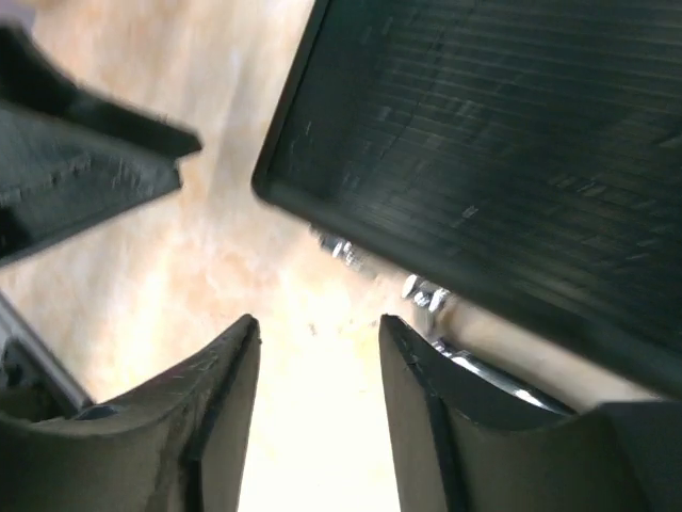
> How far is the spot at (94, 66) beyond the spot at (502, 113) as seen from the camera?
28.7 cm
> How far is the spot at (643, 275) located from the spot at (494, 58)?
8.9 cm
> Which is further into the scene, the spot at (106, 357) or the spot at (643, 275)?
The spot at (106, 357)
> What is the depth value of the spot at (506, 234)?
15.8 cm
